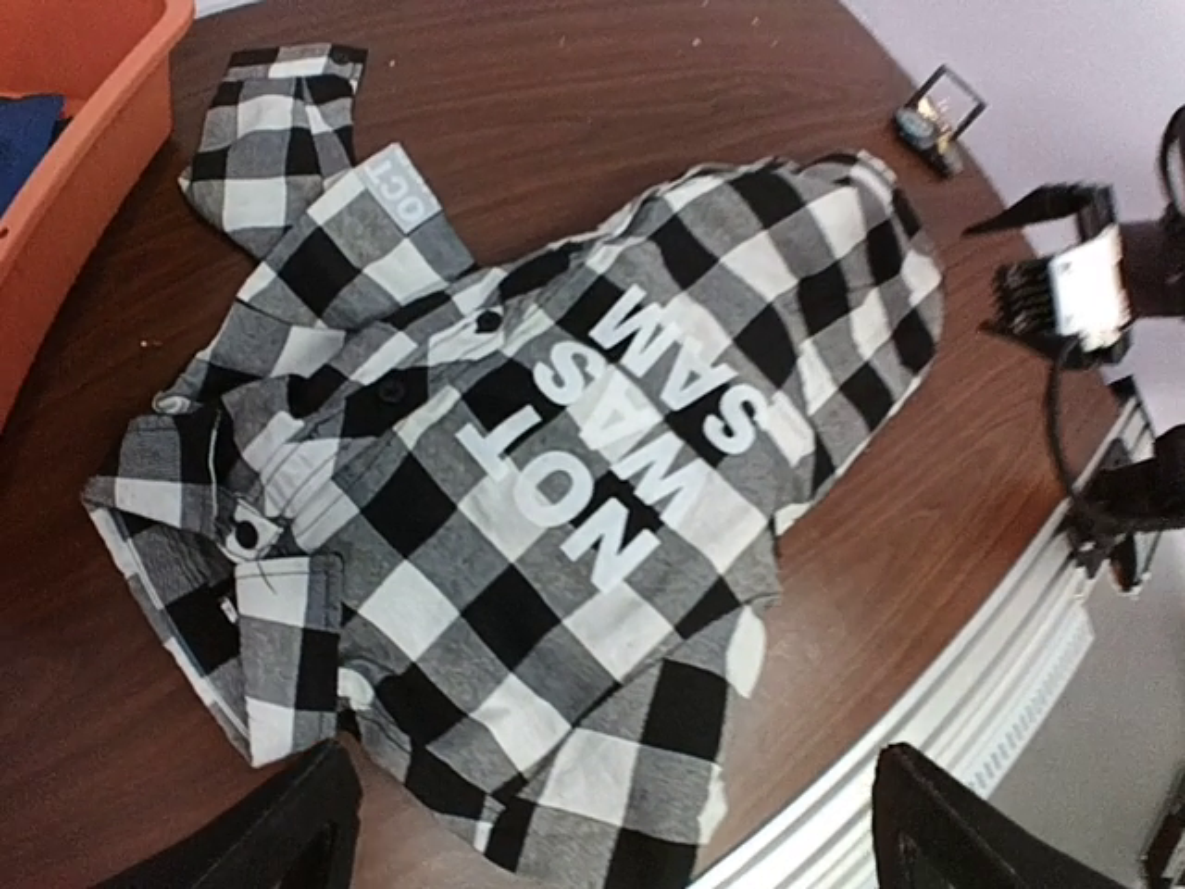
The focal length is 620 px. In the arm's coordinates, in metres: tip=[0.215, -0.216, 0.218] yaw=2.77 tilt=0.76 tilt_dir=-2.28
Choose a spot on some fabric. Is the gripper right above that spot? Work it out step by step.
Fabric: at (447, 500)
Where the gripper would land: (486, 690)
Offset right in the picture ≈ -0.022 m
Offset up in the picture ≈ 0.088 m
Picture right, in the arm's axes = (cos(yaw), sin(yaw)) = (cos(2.77), sin(2.77)) = (-0.932, 0.363)
Picture up, in the arm's axes = (-sin(yaw), cos(yaw)) = (-0.363, -0.932)
Move = offset right × picture right + offset up × picture up = -0.022 × (-0.932, 0.363) + 0.088 × (-0.363, -0.932) = (-0.011, -0.090) m
New position = tip + move = (0.215, -0.216) + (-0.011, -0.090) = (0.204, -0.306) m
Distance to move = √((-0.011)² + (-0.090)²) = 0.091 m
Lined up (within 0.02 m)? 0.091 ≥ 0.02, so no
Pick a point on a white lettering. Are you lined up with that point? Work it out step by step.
White lettering: at (602, 528)
Where the gripper would land: (486, 690)
Offset right in the picture ≈ 0.049 m
Offset up in the picture ≈ 0.077 m
Picture right, in the arm's axes = (cos(yaw), sin(yaw)) = (cos(2.77), sin(2.77)) = (-0.932, 0.363)
Picture up, in the arm's axes = (-sin(yaw), cos(yaw)) = (-0.363, -0.932)
Move = offset right × picture right + offset up × picture up = 0.049 × (-0.932, 0.363) + 0.077 × (-0.363, -0.932) = (-0.074, -0.054) m
New position = tip + move = (0.215, -0.216) + (-0.074, -0.054) = (0.141, -0.270) m
Distance to move = √((-0.074)² + (-0.054)²) = 0.092 m
Lined up (within 0.02 m)? 0.092 ≥ 0.02, so no
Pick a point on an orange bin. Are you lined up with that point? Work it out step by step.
Orange bin: at (124, 100)
Where the gripper would land: (486, 690)
Offset right in the picture ≈ -0.217 m
Offset up in the picture ≈ 0.253 m
Picture right, in the arm's axes = (cos(yaw), sin(yaw)) = (cos(2.77), sin(2.77)) = (-0.932, 0.363)
Picture up, in the arm's axes = (-sin(yaw), cos(yaw)) = (-0.363, -0.932)
Move = offset right × picture right + offset up × picture up = -0.217 × (-0.932, 0.363) + 0.253 × (-0.363, -0.932) = (0.110, -0.315) m
New position = tip + move = (0.215, -0.216) + (0.110, -0.315) = (0.325, -0.531) m
Distance to move = √(0.110² + (-0.315)²) = 0.334 m
Lined up (within 0.02 m)? 0.334 ≥ 0.02, so no
